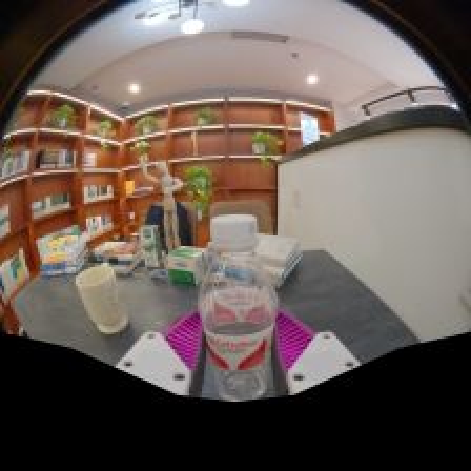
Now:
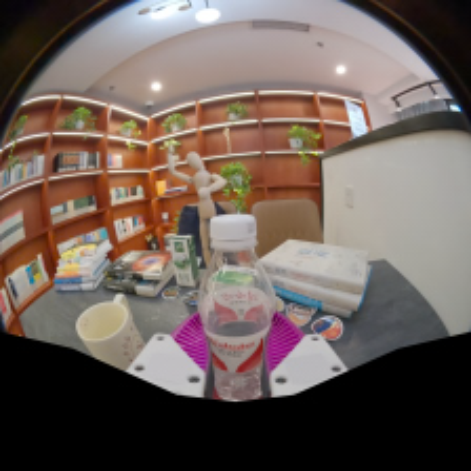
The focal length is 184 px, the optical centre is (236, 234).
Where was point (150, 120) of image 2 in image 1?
[124, 121]
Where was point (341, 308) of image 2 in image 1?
[269, 278]
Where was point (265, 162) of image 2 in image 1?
[228, 166]
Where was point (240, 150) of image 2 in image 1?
[206, 153]
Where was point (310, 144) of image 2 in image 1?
[272, 149]
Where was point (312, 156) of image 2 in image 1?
[272, 161]
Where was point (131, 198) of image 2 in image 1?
[101, 197]
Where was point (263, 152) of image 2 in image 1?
[227, 156]
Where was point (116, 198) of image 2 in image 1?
[88, 197]
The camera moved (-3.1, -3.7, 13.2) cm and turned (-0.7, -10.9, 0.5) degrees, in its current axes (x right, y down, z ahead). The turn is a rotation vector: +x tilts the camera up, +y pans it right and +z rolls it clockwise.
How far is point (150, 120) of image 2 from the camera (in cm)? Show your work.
In image 1: (124, 121)
Lens distortion: too large to triangulate
Estimated depth: about 211.5 cm
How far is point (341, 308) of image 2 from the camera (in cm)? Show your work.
In image 1: (269, 278)
Lens distortion: too large to triangulate
Estimated depth: about 27.8 cm
